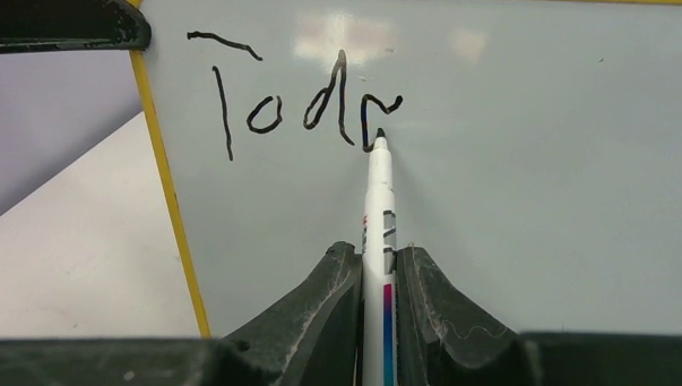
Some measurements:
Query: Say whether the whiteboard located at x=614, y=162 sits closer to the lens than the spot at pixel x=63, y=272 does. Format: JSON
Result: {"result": true}
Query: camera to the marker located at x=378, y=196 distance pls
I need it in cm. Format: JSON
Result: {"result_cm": 15.4}
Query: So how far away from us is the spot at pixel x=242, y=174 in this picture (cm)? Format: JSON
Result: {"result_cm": 22.2}
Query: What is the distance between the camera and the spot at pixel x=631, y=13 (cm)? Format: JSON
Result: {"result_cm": 12.8}
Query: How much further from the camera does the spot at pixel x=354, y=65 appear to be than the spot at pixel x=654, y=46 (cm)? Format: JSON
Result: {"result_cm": 4.6}
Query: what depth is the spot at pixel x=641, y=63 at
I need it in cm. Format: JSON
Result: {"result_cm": 13.4}
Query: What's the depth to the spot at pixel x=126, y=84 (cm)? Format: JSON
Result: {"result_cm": 63.0}
